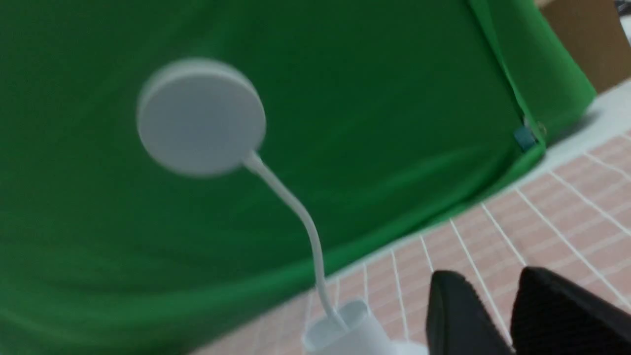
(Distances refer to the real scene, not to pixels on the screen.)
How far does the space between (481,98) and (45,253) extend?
0.657m

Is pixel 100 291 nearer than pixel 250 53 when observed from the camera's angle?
No

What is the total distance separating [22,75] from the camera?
1.738ft

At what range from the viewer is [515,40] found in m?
0.606

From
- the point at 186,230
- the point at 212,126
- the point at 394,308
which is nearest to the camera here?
the point at 212,126

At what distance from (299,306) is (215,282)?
146 mm

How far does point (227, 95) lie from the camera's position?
0.296 metres

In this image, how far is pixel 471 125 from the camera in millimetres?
645

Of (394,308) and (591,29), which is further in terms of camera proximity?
(591,29)

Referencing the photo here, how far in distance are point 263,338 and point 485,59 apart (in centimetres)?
50.4

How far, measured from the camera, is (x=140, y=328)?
71.8cm

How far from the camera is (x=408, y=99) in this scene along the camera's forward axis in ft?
2.052

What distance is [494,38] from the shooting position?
598 millimetres

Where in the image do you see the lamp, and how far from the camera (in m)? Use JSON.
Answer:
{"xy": [201, 119], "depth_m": 0.298}

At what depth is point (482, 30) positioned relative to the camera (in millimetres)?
594

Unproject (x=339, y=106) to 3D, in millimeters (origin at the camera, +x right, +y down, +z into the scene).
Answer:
(20, -109, 618)

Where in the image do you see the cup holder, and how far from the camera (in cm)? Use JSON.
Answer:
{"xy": [340, 330], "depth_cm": 41.1}

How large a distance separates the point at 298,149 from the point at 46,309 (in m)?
0.453

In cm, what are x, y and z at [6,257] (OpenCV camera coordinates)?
(-44.8, 10.1, 63.0)
